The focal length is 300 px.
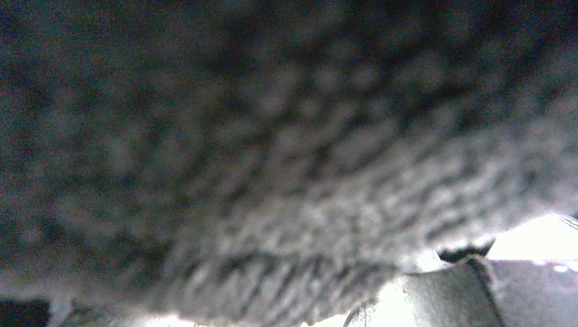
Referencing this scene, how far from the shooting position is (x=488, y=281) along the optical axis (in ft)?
0.104

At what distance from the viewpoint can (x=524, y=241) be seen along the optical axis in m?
0.327

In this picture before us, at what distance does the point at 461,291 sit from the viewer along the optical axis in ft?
0.116

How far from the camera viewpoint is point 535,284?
0.031 meters

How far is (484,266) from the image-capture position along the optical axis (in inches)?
1.28

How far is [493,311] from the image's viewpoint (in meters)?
0.030

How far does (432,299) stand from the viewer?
4.3 cm
